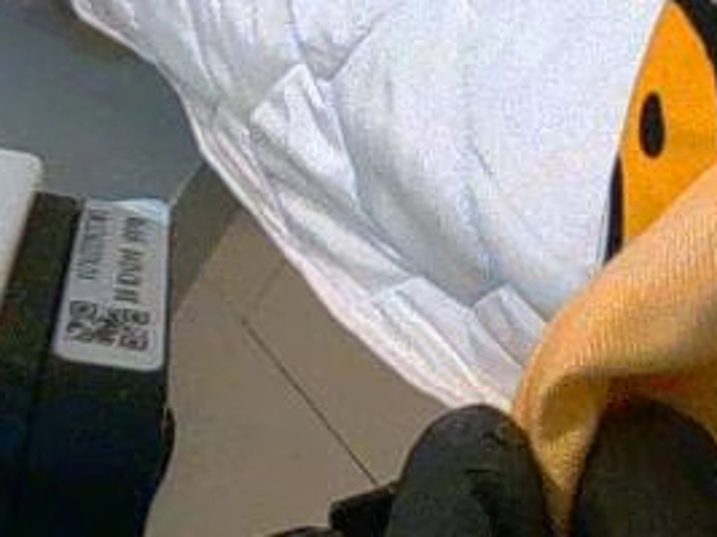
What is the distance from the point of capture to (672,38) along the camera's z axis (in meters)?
0.223

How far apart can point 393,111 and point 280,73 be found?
117 mm

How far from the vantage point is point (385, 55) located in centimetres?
41.5

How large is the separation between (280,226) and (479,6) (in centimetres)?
24.3

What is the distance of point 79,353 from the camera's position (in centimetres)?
8.2

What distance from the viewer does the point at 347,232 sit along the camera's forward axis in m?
0.508

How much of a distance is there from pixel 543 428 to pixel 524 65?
271 millimetres

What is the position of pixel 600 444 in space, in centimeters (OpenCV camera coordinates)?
(1.8, 1.3, 8.1)

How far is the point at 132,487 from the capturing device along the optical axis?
0.256ft

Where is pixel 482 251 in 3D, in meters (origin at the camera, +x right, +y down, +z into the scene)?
(0.040, -0.005, 0.349)

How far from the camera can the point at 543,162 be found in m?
0.322

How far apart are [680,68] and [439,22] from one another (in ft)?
0.584

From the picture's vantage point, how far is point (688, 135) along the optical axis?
0.215 meters

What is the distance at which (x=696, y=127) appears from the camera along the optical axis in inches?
8.37

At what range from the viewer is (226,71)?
57.0 centimetres

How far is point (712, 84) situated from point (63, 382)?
0.164 m

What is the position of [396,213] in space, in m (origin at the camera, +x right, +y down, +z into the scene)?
(0.015, -0.020, 0.419)
